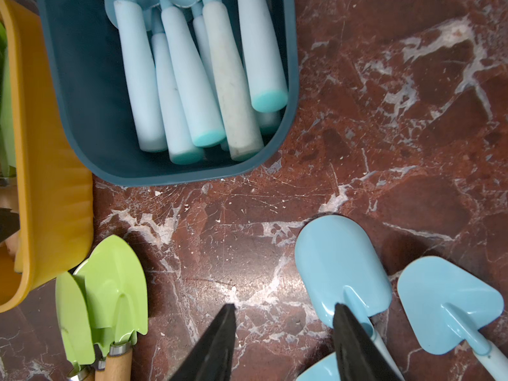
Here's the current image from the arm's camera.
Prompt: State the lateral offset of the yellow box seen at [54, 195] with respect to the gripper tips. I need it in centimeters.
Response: About 20.3 centimeters to the left, I think.

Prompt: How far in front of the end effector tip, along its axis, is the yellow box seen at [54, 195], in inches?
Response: 4.1 inches forward.

